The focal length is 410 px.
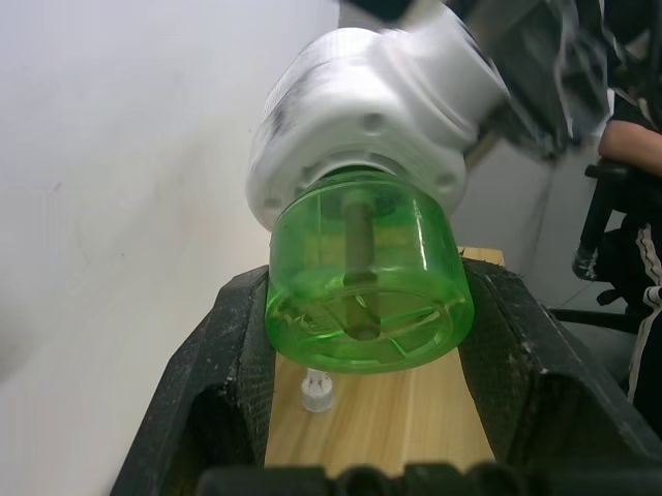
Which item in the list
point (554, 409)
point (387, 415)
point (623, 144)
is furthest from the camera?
point (623, 144)

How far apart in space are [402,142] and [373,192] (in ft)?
0.053

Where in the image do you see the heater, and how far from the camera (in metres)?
[361,102], 0.084 metres

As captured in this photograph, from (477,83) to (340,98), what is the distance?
0.032 m

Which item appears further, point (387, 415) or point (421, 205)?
point (387, 415)

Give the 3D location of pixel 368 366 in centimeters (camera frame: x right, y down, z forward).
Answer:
(0.8, 2.7, 9.0)

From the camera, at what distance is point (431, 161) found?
0.091 meters

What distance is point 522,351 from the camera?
0.062 m

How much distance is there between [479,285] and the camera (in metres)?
0.080

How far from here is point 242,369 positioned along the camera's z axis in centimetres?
6.4

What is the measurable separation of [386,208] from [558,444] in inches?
1.91

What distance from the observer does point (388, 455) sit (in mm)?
303

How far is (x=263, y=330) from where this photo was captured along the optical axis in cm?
8.0

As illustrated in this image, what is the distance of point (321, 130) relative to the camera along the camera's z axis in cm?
8.7

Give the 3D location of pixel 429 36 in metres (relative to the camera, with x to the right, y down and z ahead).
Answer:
(0.022, -0.046, 0.090)

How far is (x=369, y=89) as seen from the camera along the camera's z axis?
85mm

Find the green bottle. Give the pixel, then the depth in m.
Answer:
(361, 280), 0.071 m

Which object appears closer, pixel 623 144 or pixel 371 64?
pixel 371 64

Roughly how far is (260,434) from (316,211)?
4.2 cm
